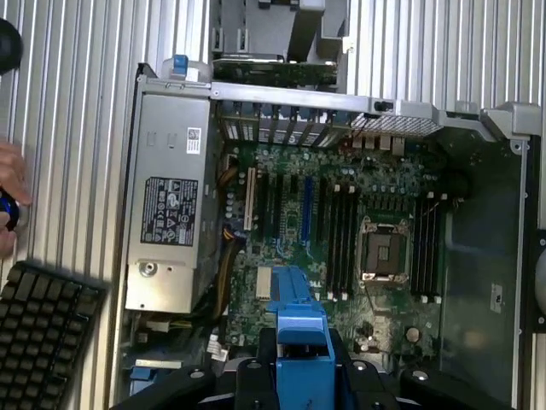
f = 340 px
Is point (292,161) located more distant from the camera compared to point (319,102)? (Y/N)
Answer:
Y
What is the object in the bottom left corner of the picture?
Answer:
It is a black keyboard.
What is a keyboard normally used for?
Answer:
It is used for typing text and commands into a computer.
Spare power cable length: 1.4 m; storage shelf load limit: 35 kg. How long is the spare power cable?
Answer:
The spare power cable is 1.4 m long.
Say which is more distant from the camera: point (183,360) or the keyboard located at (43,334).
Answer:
keyboard located at (43,334)
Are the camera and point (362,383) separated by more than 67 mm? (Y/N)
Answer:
Y
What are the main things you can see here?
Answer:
An open computer case with a circuit board, a keyboard, part of a hand and a blue gripper.
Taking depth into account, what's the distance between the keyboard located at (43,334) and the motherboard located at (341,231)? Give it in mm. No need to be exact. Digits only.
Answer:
426
